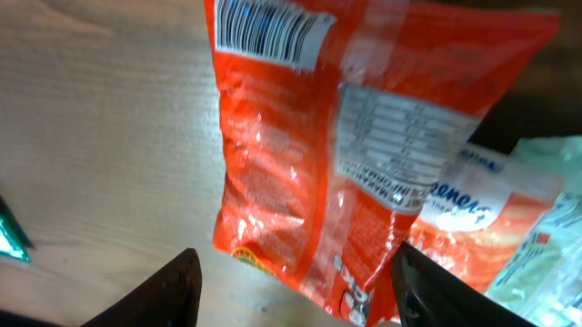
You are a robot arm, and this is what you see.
<question>If the end effector travels 12 millimeters straight along where it's pointed, does it stop short of the barcode seen at (267, 31)? (Y/N)</question>
<answer>Y</answer>
<question>Is the pointing axis of your fingers within 40 millimeters of the barcode seen at (267, 31)? (Y/N)</question>
<answer>N</answer>
